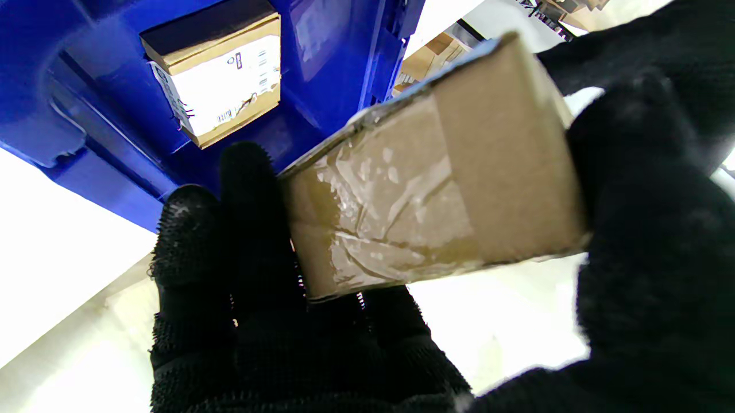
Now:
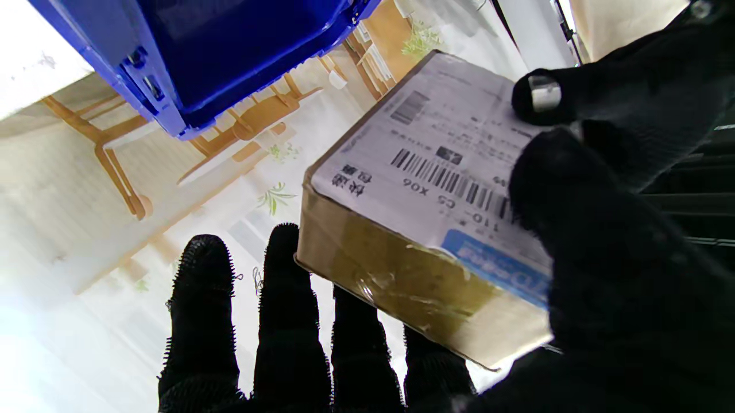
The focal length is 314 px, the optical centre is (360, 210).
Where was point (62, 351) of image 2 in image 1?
out of view
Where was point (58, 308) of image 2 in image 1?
out of view
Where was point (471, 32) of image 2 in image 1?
hidden
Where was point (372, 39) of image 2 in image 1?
hidden
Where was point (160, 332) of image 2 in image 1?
out of view
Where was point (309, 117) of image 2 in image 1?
hidden
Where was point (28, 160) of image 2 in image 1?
[145, 300]
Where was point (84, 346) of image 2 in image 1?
out of view
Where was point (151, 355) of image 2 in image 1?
out of view
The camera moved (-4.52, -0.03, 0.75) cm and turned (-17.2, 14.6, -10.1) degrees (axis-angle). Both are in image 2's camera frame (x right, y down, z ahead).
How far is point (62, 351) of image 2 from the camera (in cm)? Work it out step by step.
In image 1: out of view, so can't triangulate
Depth by eye ≈ 44.9 cm
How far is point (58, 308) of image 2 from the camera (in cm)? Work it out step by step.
In image 1: out of view, so can't triangulate
Depth by eye ≈ 46.1 cm
